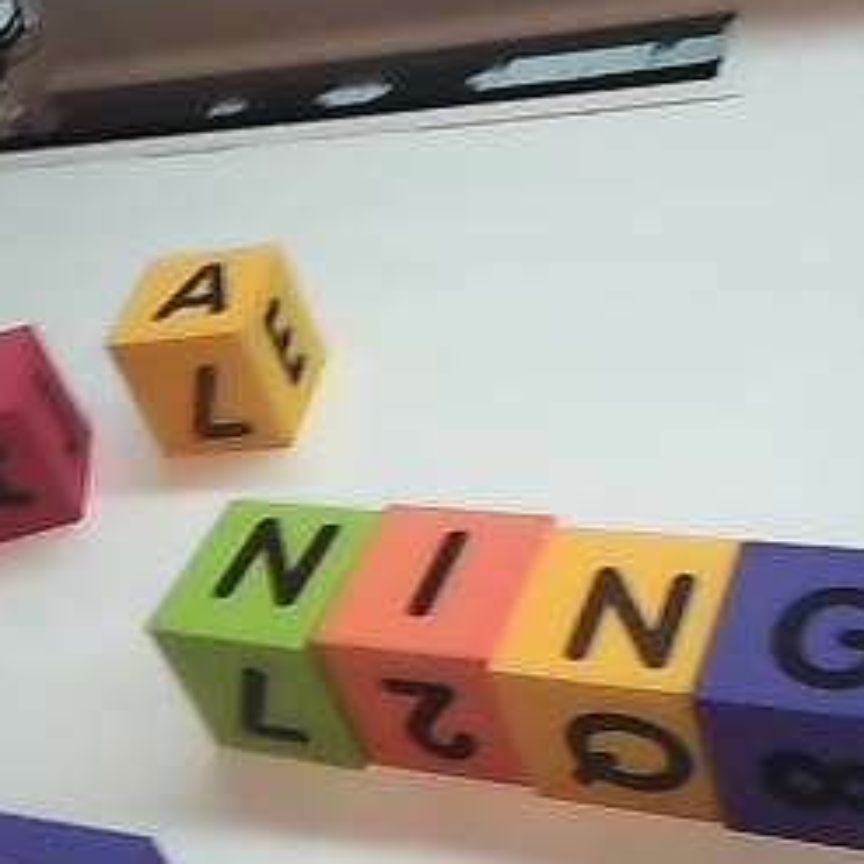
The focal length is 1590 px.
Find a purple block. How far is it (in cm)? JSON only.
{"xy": [830, 666], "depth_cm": 36.0}
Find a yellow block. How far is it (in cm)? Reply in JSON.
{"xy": [613, 620], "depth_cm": 38.8}
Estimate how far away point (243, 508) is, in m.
0.454
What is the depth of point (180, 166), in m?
0.731
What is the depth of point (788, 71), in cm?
65.4
